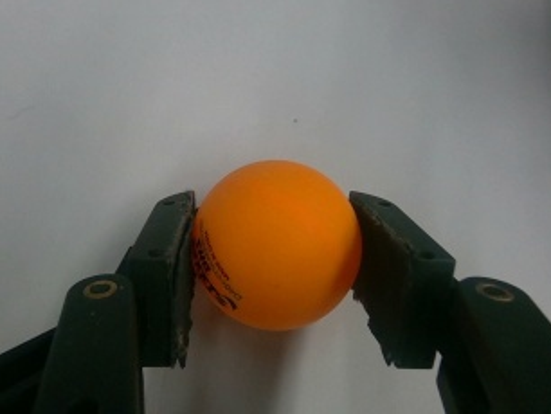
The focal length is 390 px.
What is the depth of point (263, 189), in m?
0.07
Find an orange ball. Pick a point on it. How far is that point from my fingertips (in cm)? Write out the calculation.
Where the fingertips would meet: pixel (271, 224), depth ≈ 11.4 cm
Orange ball: pixel (276, 229), depth ≈ 7.0 cm
Ahead = object depth − fingertip depth = 7.0 − 11.4 = -4.4 cm
Right of the fingertips ≈ -0.3 cm
Down from the fingertips ≈ -0.2 cm
Distance = √(ahead² + right² + down²) = √((-4.4)² + (-0.3)² + (-0.2)²) = 4.4 cm
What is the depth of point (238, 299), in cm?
7.1
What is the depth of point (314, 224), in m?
0.07
